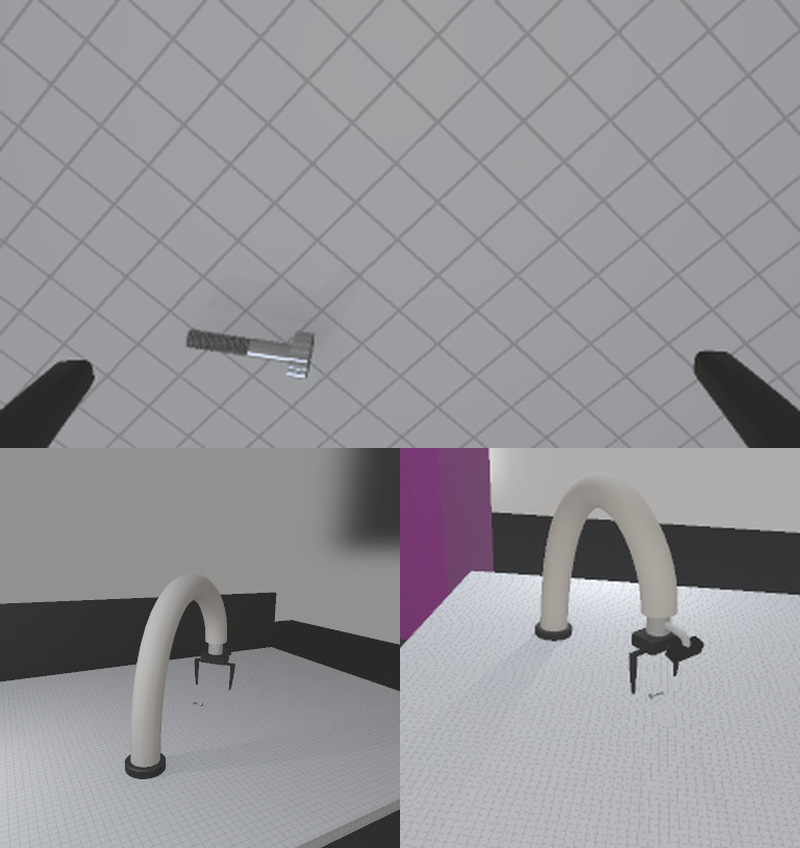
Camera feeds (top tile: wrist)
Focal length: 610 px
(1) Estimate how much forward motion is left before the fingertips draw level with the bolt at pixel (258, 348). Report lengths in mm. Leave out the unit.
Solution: 49
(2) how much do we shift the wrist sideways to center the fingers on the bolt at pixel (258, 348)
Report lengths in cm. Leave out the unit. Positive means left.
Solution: 3.5
